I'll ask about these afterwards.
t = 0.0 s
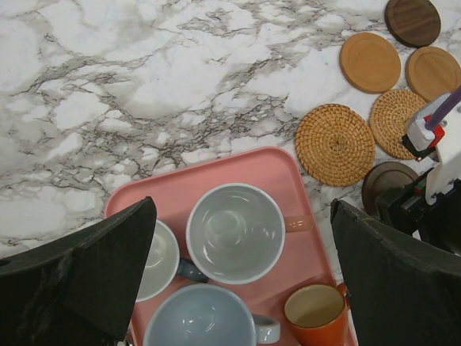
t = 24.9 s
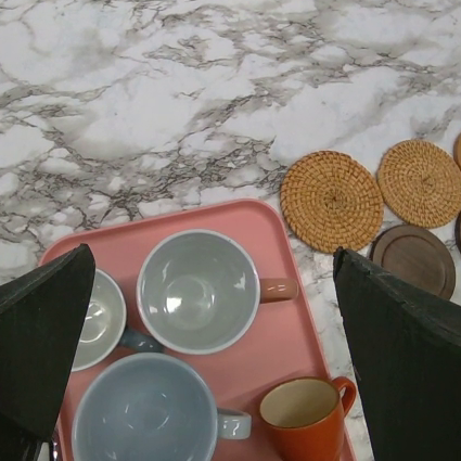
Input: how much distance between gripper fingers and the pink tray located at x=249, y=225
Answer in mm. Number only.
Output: 256
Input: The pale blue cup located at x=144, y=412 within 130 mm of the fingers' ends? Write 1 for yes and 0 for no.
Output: 0
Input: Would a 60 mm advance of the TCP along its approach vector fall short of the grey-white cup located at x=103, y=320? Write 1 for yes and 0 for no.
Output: 0
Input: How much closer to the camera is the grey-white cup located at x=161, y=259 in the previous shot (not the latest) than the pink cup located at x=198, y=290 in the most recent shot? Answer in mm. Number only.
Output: 56
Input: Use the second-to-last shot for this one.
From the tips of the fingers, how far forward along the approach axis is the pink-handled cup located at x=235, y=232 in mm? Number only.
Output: 70
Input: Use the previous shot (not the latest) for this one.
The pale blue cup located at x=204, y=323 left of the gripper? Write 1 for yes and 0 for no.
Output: 1
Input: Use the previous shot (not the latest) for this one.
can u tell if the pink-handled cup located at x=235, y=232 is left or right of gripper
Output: left
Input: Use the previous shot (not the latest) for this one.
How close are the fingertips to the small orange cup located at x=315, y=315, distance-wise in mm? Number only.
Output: 225
